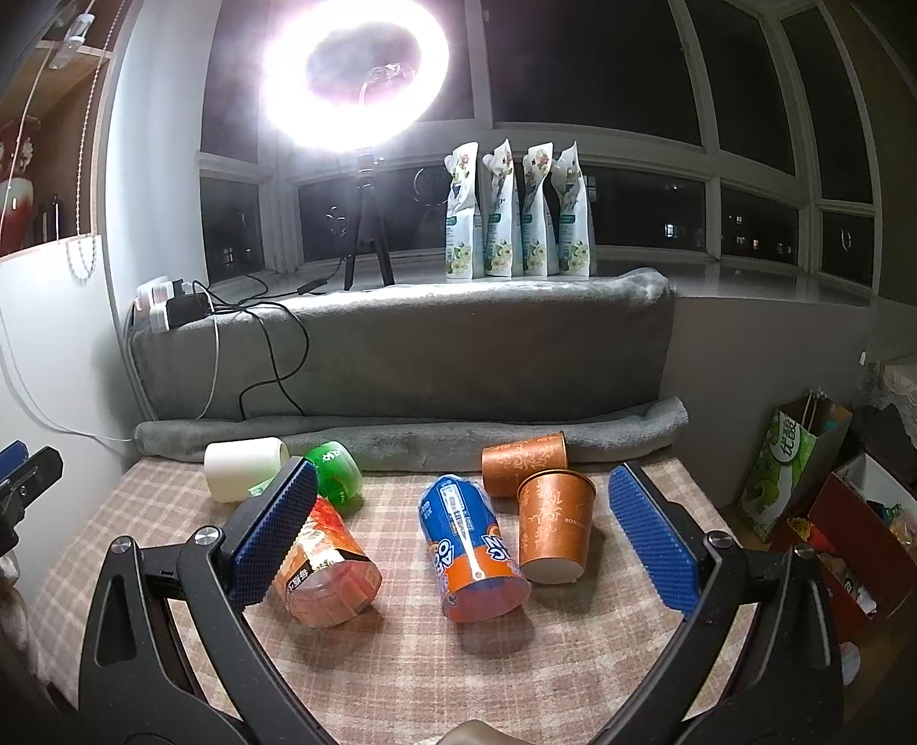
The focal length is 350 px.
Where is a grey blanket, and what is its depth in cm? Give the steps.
Location: (422, 446)
Opposite edges: (410, 421), (413, 472)
Span in pixels = √((413 - 410)² + (472 - 421)²) = 51 px
Actual span ≈ 6.1 cm
Depth = focal length × actual span / span in pixels = 350 × 6.1 / 51 = 41.9 cm
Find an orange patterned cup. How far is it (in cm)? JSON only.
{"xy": [555, 500], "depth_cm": 26.3}
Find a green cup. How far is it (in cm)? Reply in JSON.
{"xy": [339, 474], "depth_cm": 33.1}
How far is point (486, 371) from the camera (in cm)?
41.6
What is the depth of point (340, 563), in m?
0.202
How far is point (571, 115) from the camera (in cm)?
93.7
